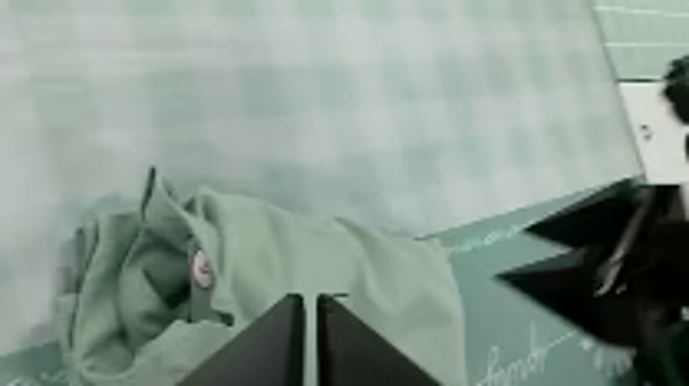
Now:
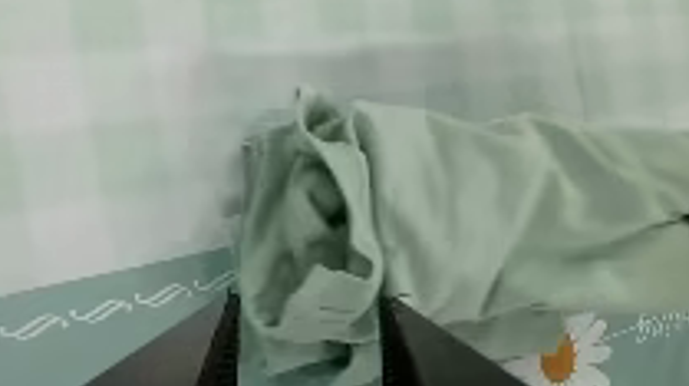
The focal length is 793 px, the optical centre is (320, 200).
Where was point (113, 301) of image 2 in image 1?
out of view
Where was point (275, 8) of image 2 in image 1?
[107, 100]
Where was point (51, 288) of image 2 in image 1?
out of view
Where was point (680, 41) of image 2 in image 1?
[494, 122]
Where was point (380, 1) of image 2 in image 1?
[212, 92]
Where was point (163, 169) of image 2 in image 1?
out of view
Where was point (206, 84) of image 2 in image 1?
[38, 175]
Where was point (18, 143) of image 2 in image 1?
out of view
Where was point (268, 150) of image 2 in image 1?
[101, 236]
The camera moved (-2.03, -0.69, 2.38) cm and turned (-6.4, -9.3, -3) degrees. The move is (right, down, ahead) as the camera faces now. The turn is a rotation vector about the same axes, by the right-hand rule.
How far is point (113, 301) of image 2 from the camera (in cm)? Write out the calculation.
Match in image 1: out of view, so can't triangulate
Depth ≈ 40.7 cm
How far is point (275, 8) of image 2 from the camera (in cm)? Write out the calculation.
Match in image 1: (107, 100)
Lens distortion: small
Corrected for the turn = (107, 100) rotated by (6.4, 9.3, 3) degrees = (245, 5)
Parallax in x = 245 - 275 = -30 px
Pixels from centre = 245 - 320 = -75 px
Depth = (focal length · move right - pixels from centre · move ahead) / parallax = (793 · (-2.03) - (-75) · 2.38) / (-30) = (-1609.79 - (-178.5)) / (-30) = -1431.29 / (-30) = 47.7 cm
